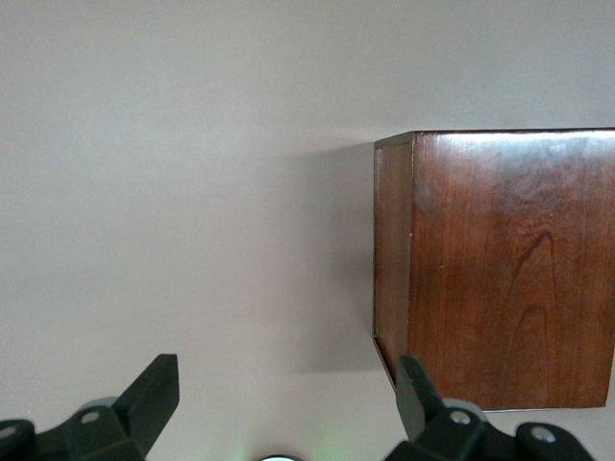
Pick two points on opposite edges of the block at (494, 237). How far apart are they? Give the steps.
True size ~ 33.4 cm
Edge pixels: (494, 132), (494, 408)
Apparent size = 408 - 132 = 276 px
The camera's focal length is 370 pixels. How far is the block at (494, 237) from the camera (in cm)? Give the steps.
Distance from the camera = focal length * true size / apparent size = 370 * 33.4 / 276 = 44.8 cm
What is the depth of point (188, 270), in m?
0.64
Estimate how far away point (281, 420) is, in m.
0.69
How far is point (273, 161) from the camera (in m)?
0.61
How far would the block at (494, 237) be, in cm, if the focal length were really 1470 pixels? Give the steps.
Distance from the camera = focal length * true size / apparent size = 1470 * 33.4 / 276 = 177.9 cm
